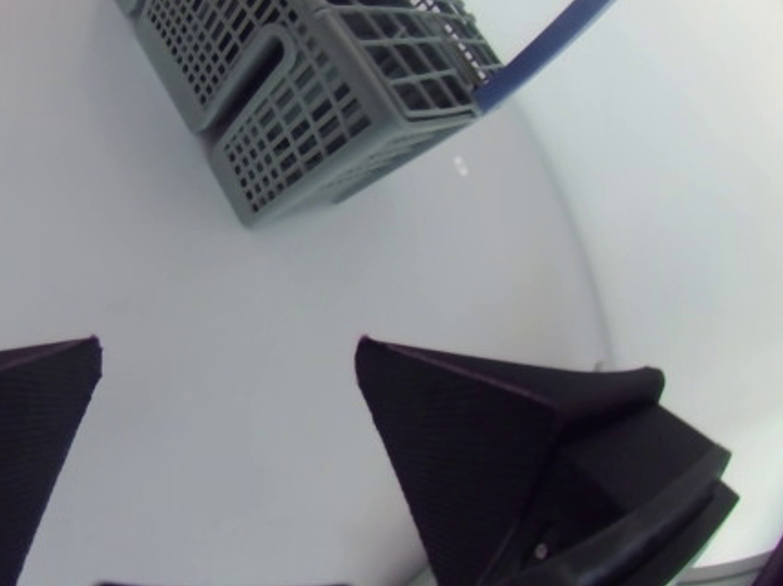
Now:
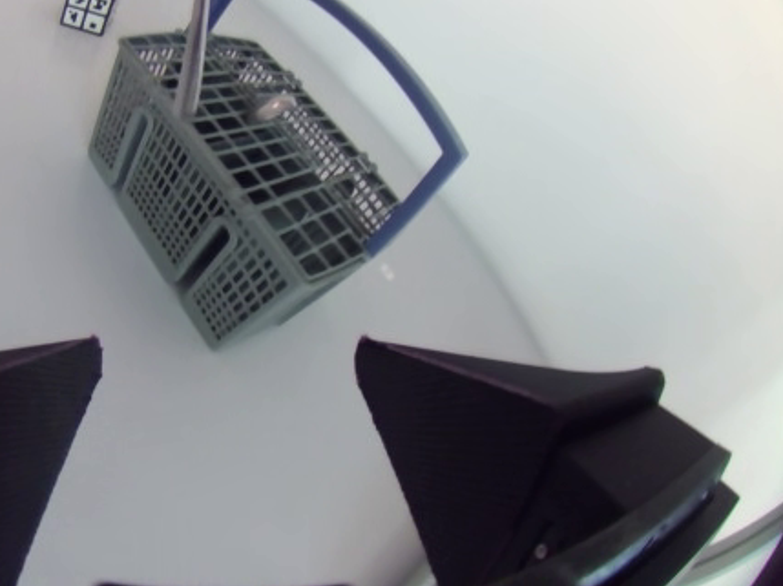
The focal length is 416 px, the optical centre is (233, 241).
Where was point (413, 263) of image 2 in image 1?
[488, 162]
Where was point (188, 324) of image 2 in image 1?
[217, 189]
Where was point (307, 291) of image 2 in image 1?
[401, 137]
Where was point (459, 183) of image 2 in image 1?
[535, 88]
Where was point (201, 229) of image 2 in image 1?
[243, 46]
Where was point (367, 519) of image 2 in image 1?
hidden
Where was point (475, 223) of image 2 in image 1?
[549, 136]
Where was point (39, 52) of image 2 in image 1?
out of view
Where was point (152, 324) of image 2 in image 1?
[166, 184]
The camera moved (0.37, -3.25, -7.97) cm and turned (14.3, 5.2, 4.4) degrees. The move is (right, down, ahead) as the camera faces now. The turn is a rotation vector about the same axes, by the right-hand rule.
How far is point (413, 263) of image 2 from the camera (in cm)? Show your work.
Same point in image 1: (488, 162)
Lens distortion: too large to triangulate
Estimated depth ≈ 48.5 cm
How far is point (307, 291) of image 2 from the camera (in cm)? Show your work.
Same point in image 1: (401, 137)
Lens distortion: too large to triangulate
Estimated depth ≈ 21.8 cm
